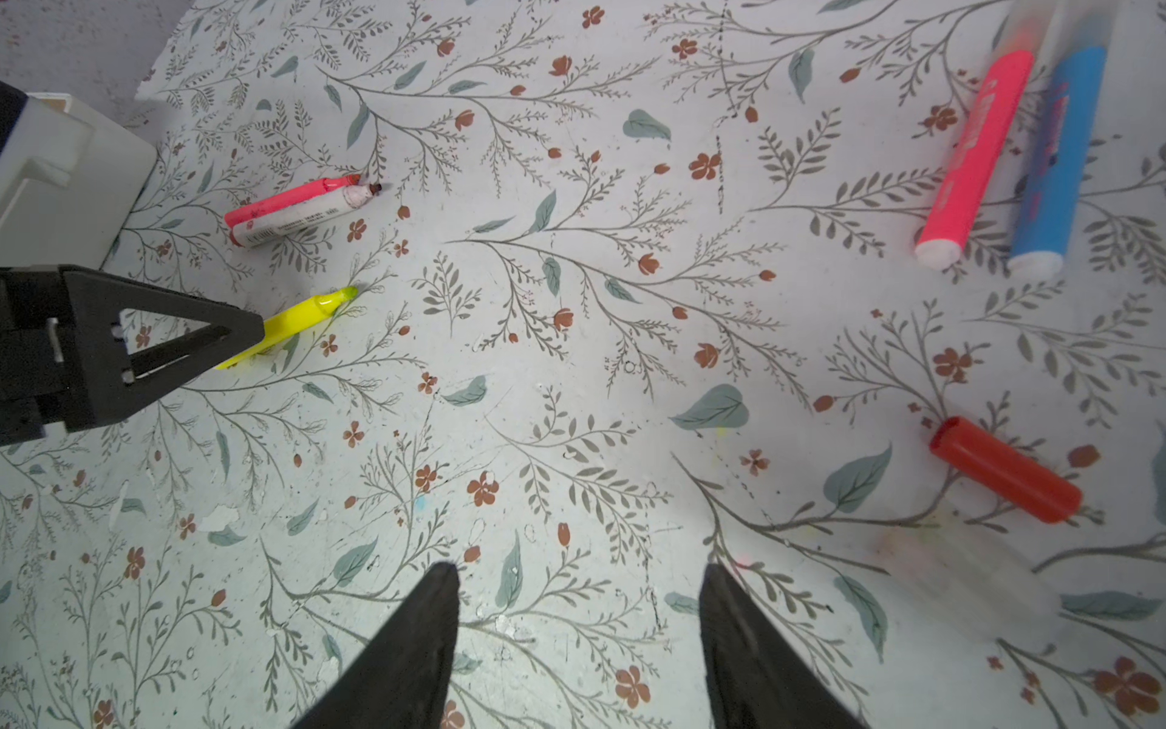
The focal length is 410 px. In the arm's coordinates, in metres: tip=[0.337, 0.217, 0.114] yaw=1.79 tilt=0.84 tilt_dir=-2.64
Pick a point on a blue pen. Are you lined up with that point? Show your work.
Blue pen: pixel (1046, 208)
Spot straight below the gripper: (641, 546)
Offset right in the image ≈ 0.171 m
Offset up in the image ≈ 0.120 m
Image right, in the arm's axes = (cos(yaw), sin(yaw)) = (cos(1.79), sin(1.79)) = (-0.217, 0.976)
Image up, in the arm's axes = (-sin(yaw), cos(yaw)) = (-0.976, -0.217)
Move = offset right × image right + offset up × image up = 0.171 × (-0.217, 0.976) + 0.120 × (-0.976, -0.217) = (-0.154, 0.141) m
New position = tip + move = (0.337, 0.217) + (-0.154, 0.141) = (0.183, 0.358) m
Distance to move = √((-0.154)² + 0.141²) = 0.209 m
Lined up (within 0.02 m)? 0.209 ≥ 0.02, so no
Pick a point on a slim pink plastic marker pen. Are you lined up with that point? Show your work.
Slim pink plastic marker pen: pixel (941, 244)
Spot straight below the gripper: (641, 546)
Offset right in the image ≈ 0.134 m
Offset up in the image ≈ 0.111 m
Image right, in the arm's axes = (cos(yaw), sin(yaw)) = (cos(1.79), sin(1.79)) = (-0.217, 0.976)
Image up, in the arm's axes = (-sin(yaw), cos(yaw)) = (-0.976, -0.217)
Move = offset right × image right + offset up × image up = 0.134 × (-0.217, 0.976) + 0.111 × (-0.976, -0.217) = (-0.137, 0.107) m
New position = tip + move = (0.337, 0.217) + (-0.137, 0.107) = (0.200, 0.324) m
Distance to move = √((-0.137)² + 0.107²) = 0.174 m
Lined up (within 0.02 m)? 0.174 ≥ 0.02, so no
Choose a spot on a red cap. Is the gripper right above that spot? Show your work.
Red cap: pixel (990, 462)
Spot straight below the gripper: (641, 546)
Offset right in the image ≈ 0.130 m
Offset up in the image ≈ 0.030 m
Image right, in the arm's axes = (cos(yaw), sin(yaw)) = (cos(1.79), sin(1.79)) = (-0.217, 0.976)
Image up, in the arm's axes = (-sin(yaw), cos(yaw)) = (-0.976, -0.217)
Move = offset right × image right + offset up × image up = 0.130 × (-0.217, 0.976) + 0.030 × (-0.976, -0.217) = (-0.057, 0.120) m
New position = tip + move = (0.337, 0.217) + (-0.057, 0.120) = (0.280, 0.337) m
Distance to move = √((-0.057)² + 0.120²) = 0.133 m
Lined up (within 0.02 m)? 0.133 ≥ 0.02, so no
